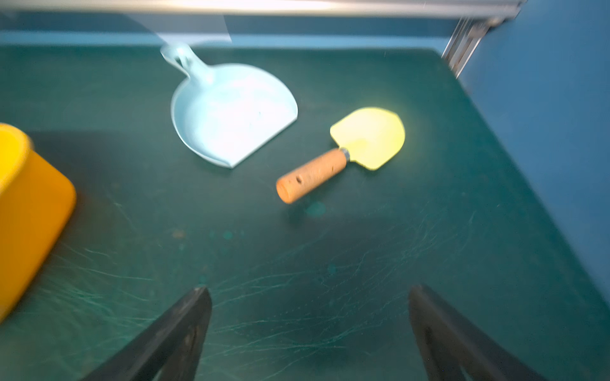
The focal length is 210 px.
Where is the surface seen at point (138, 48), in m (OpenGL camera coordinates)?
(-0.291, 0.224, -0.375)

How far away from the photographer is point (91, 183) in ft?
0.741

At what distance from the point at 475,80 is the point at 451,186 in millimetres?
226

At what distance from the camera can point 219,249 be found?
197mm

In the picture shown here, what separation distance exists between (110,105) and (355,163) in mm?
344

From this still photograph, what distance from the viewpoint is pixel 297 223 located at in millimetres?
214

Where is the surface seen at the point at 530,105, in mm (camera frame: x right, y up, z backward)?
(292, 95, -274)

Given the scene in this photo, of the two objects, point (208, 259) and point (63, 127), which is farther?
point (63, 127)

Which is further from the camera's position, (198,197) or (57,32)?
(57,32)

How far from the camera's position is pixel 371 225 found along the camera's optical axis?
0.216 m

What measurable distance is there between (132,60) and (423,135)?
47.2cm

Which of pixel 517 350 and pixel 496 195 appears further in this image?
pixel 496 195

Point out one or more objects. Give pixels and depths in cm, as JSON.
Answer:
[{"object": "small wooden-handled shovel", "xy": [330, 158], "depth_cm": 23.3}, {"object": "pale blue dustpan", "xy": [228, 112], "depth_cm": 28.0}]

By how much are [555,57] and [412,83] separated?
159 millimetres

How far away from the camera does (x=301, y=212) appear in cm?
22.0

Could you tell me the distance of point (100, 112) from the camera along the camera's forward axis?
28.9 centimetres

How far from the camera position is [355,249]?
20.3cm

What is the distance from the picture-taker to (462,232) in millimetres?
218
